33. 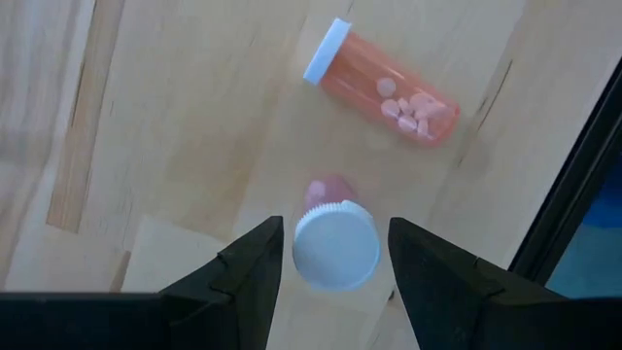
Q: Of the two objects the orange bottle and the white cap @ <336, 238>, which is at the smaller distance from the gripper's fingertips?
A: white cap
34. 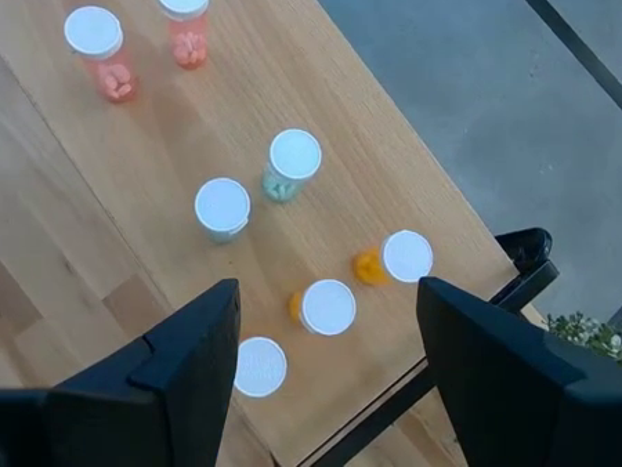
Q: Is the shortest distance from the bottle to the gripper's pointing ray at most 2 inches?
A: Nope.
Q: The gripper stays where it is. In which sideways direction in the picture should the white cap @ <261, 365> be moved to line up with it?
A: right
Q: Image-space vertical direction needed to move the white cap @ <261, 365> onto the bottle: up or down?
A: up
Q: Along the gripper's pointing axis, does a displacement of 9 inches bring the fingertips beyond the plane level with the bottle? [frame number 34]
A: Yep.
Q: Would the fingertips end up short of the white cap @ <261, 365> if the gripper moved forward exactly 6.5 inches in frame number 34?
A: Nope.
